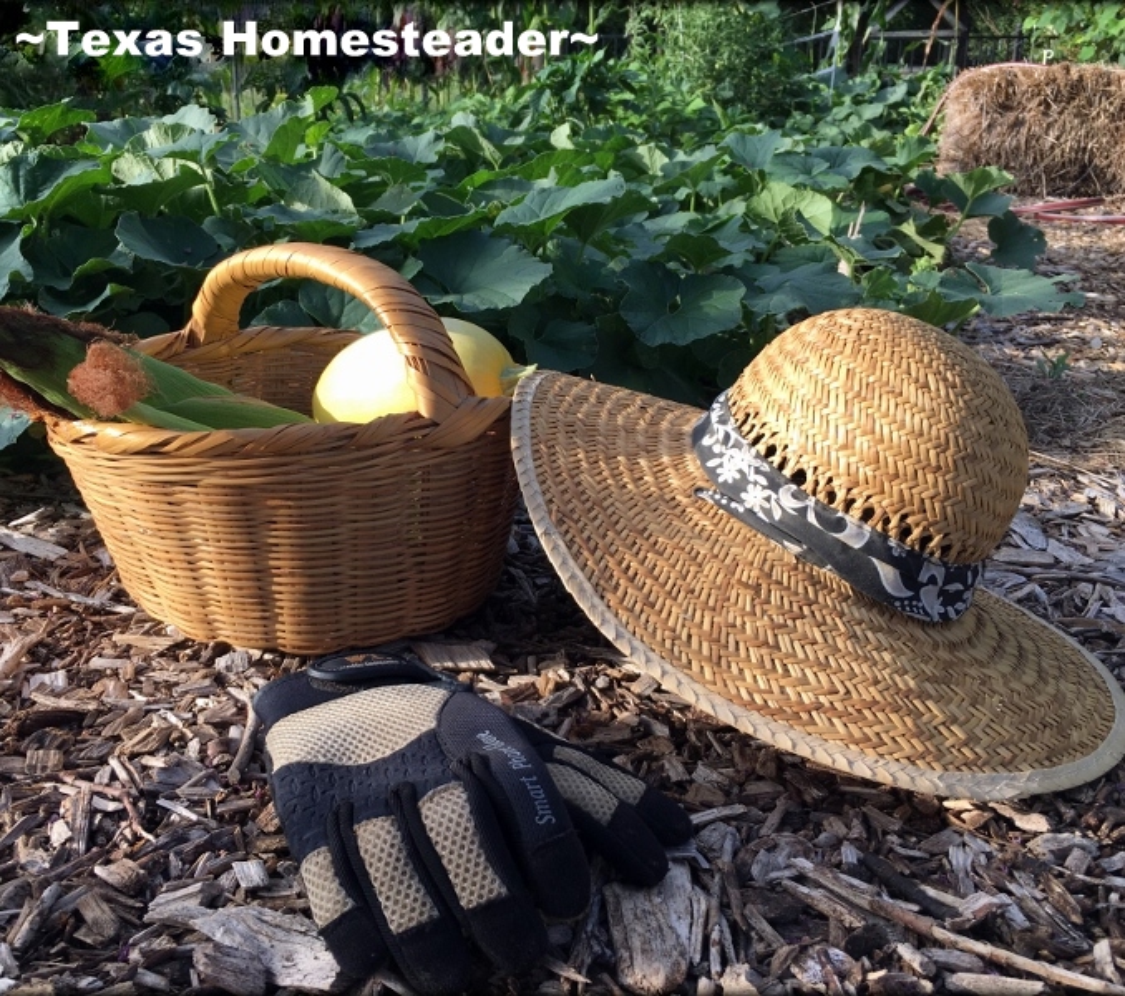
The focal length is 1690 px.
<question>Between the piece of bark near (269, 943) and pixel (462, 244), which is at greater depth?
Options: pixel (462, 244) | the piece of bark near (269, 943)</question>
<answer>pixel (462, 244)</answer>
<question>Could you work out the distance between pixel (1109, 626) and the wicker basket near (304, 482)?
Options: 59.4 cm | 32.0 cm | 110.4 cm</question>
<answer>59.4 cm</answer>
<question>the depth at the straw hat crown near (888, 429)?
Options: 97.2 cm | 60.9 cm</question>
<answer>97.2 cm</answer>
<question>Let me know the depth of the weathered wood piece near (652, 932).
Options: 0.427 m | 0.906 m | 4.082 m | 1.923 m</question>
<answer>0.906 m</answer>
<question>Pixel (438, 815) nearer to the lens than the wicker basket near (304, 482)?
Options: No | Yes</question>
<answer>Yes</answer>
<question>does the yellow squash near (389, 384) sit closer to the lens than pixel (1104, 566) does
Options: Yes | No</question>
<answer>Yes</answer>
